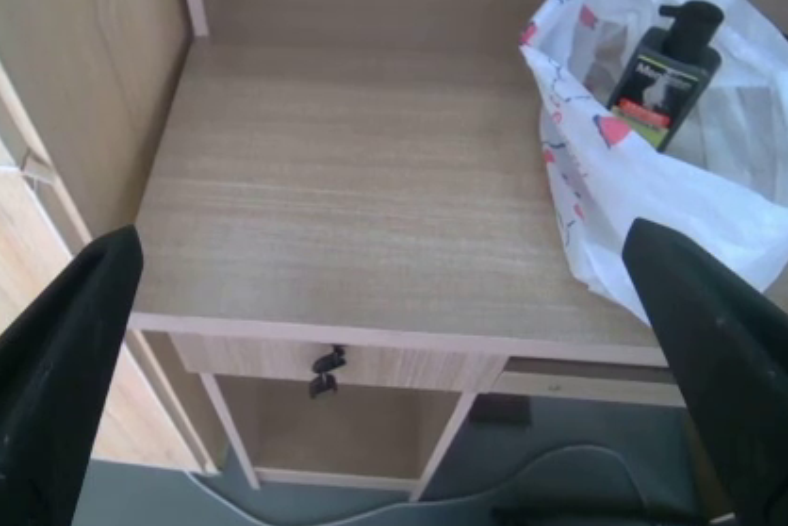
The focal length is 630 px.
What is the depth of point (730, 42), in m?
0.548
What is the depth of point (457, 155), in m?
0.555
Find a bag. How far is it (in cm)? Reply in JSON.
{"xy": [613, 174], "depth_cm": 43.9}
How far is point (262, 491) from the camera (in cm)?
108.1
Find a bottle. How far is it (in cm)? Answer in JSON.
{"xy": [672, 68], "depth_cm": 48.4}
